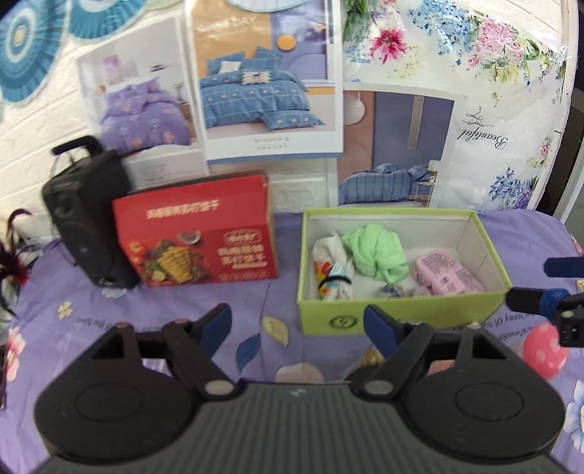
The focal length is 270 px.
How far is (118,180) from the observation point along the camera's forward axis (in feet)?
1.172

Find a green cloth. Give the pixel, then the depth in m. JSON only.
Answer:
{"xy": [379, 251], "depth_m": 0.378}

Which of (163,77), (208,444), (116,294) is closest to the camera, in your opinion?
(208,444)

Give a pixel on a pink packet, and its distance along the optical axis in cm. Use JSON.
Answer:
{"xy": [449, 274], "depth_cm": 35.4}

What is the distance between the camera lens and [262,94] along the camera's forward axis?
1.094 ft

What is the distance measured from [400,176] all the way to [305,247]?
21.9 cm

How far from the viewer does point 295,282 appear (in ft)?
1.345

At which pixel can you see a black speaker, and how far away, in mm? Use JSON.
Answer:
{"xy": [87, 218], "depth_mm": 299}

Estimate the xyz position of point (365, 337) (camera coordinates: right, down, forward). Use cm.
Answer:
(8.7, 12.7, 34.2)

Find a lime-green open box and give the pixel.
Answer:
[397,313]

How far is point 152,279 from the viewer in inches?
15.59

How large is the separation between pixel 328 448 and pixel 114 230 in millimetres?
415

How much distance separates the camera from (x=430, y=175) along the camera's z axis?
0.418 meters

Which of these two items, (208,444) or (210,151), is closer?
(208,444)

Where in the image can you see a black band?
(335, 278)

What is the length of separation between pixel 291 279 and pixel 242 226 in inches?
4.75

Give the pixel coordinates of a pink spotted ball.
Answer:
(544, 350)

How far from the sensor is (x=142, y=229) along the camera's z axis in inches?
13.26

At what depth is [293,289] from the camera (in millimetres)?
401

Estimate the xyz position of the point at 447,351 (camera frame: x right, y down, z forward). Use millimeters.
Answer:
(54, 40, 84)

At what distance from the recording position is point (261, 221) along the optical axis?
0.342 metres

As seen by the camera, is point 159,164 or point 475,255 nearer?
point 475,255

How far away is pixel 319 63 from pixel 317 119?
0.270 ft
